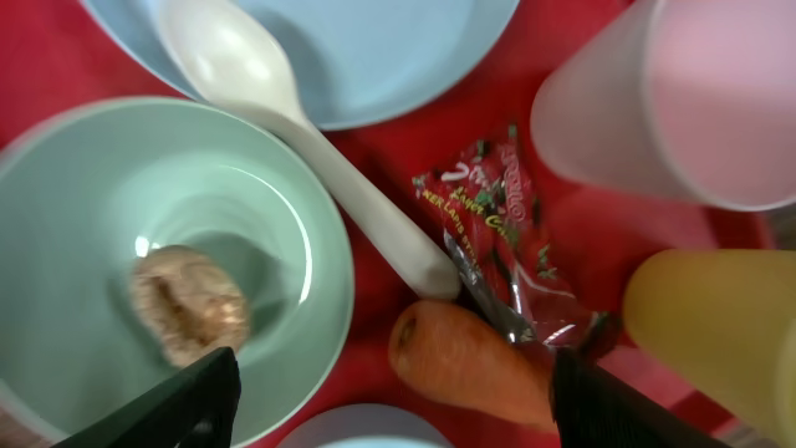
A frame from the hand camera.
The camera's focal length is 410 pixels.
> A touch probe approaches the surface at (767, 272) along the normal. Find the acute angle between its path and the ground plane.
4 deg
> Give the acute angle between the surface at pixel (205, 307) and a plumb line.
82 deg
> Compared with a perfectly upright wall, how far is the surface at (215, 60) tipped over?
73 deg
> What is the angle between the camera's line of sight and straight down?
9 deg
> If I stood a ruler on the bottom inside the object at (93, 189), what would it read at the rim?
4.4 cm
